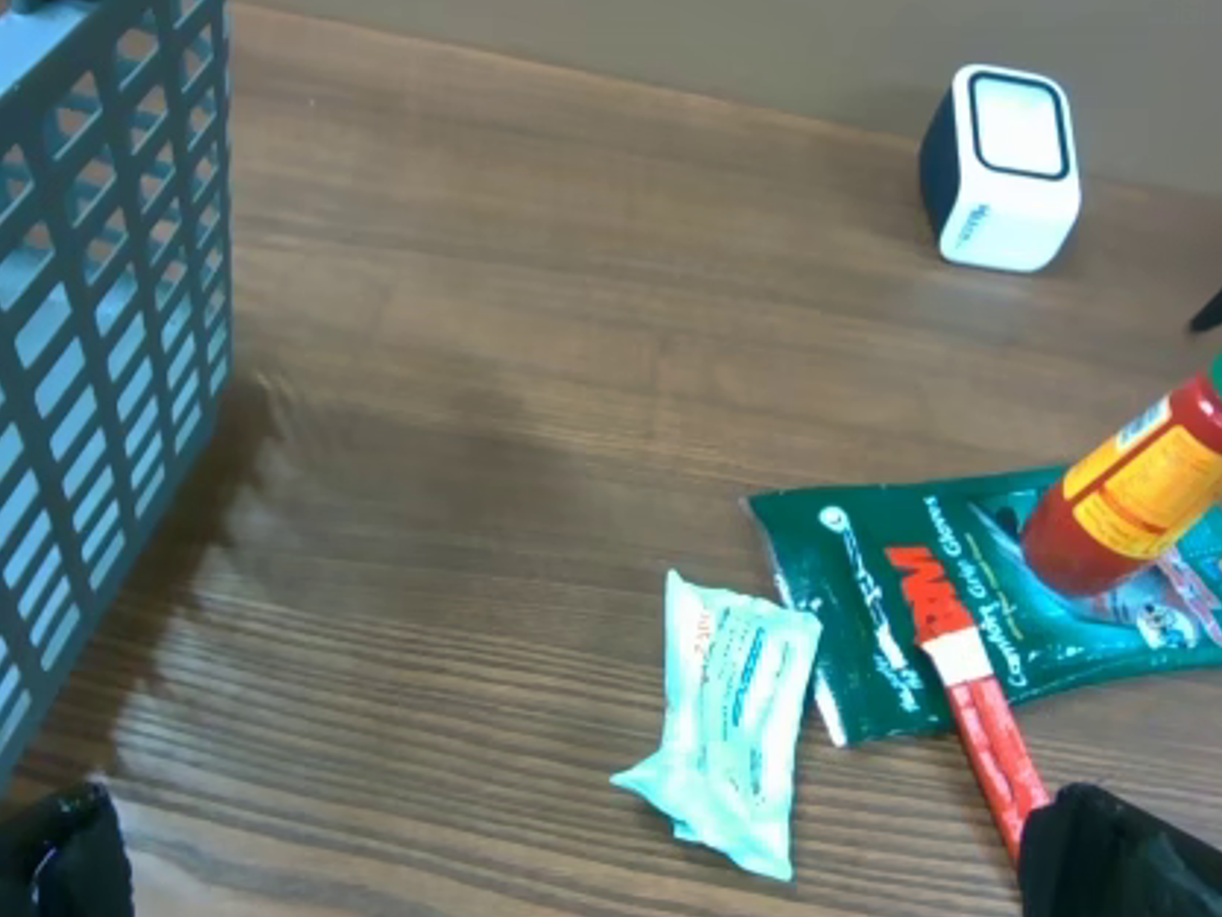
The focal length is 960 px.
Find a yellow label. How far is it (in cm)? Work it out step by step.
Pixel: (1156, 496)
Opposite edges: (1102, 544), (1209, 448)
Apparent size = sqrt((1209 - 1102)^2 + (544 - 448)^2) = 144 px
True size: about 6.7 cm
Depth = focal length * true size / apparent size = 960 * 6.7 / 144 = 44.7 cm
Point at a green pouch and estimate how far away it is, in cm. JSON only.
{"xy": [1202, 613], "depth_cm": 50.6}
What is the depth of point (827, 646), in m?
0.46
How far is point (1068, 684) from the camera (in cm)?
47.1
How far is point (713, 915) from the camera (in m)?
0.39
